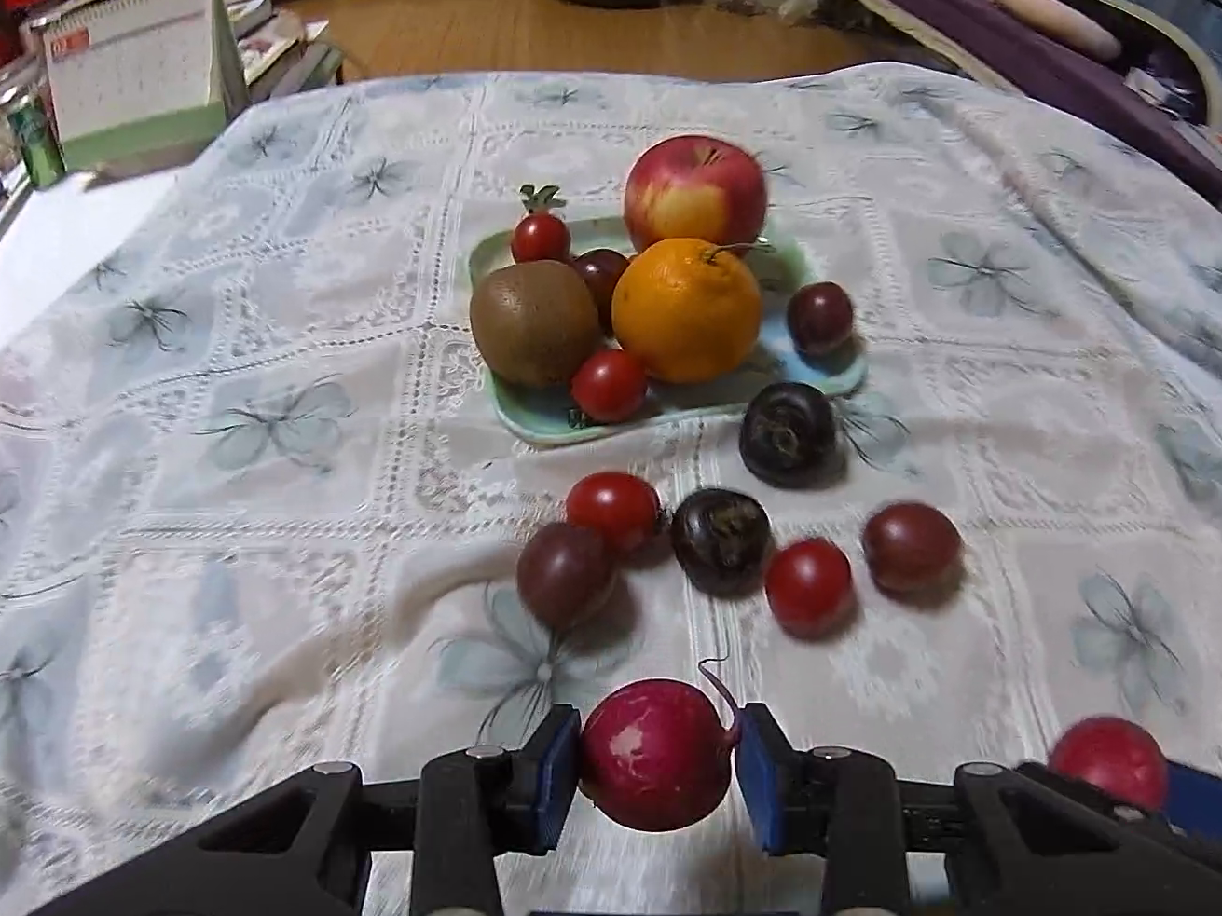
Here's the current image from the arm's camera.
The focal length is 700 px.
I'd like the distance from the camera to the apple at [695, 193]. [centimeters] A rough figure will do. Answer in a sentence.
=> The apple at [695, 193] appears at a camera distance of 30 cm.
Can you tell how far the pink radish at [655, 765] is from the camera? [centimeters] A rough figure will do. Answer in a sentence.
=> Measured from the camera, the pink radish at [655, 765] is 13 cm away.
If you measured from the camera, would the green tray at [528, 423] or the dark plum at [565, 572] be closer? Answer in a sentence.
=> The green tray at [528, 423] and the dark plum at [565, 572] differ in depth, and the closer of them is the dark plum.
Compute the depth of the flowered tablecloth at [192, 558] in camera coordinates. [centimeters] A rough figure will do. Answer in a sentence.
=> The flowered tablecloth at [192, 558] appears at a camera distance of 24 cm.
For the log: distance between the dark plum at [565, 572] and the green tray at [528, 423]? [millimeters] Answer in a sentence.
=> The real-world distance between the dark plum at [565, 572] and the green tray at [528, 423] is approximately 90 mm.
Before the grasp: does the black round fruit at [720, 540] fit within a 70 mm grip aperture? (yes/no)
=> Yes
